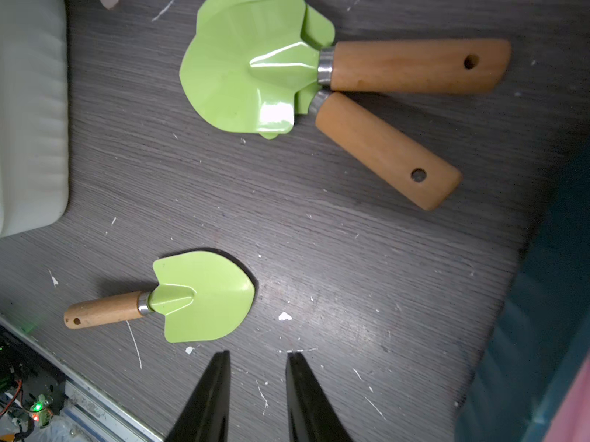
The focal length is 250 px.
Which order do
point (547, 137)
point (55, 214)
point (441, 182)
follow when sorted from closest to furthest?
1. point (441, 182)
2. point (547, 137)
3. point (55, 214)

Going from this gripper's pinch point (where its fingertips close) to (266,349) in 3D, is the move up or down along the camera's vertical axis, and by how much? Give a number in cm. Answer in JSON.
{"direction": "down", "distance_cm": 5.0}

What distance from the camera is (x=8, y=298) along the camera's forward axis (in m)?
0.29

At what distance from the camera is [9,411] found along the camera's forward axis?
279 millimetres

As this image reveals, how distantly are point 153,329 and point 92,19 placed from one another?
0.887ft

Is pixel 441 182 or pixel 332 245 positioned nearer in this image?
pixel 441 182

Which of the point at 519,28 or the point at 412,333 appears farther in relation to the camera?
the point at 412,333

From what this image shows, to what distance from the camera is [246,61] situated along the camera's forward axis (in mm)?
156

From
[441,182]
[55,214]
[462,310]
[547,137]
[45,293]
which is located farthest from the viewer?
[45,293]

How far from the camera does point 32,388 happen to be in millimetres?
278

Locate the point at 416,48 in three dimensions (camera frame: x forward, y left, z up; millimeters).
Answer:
(132, -59, 80)

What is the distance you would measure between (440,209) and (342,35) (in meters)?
0.12

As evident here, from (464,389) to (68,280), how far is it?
0.38 m

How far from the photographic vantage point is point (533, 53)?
14.3cm

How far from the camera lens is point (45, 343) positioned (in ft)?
0.92

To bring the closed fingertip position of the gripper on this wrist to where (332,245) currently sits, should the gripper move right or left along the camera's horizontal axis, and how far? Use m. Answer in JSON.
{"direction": "right", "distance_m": 0.037}

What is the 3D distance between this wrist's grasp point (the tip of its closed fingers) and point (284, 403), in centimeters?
14.8

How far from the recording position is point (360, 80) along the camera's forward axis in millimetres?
140

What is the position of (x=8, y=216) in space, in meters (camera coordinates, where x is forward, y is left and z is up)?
(0.174, 0.236, 0.003)

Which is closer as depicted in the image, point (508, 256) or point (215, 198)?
point (508, 256)

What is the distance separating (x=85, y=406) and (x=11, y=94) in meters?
0.33

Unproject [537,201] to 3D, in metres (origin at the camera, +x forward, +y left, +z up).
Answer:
(0.152, -0.129, 0.010)

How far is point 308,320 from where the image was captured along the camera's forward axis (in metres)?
0.19

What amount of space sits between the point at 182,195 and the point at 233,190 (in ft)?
0.16

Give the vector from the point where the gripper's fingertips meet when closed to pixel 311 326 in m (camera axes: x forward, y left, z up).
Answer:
(0.099, -0.023, -0.024)

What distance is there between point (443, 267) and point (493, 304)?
0.03 metres

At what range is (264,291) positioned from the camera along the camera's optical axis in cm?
19.8
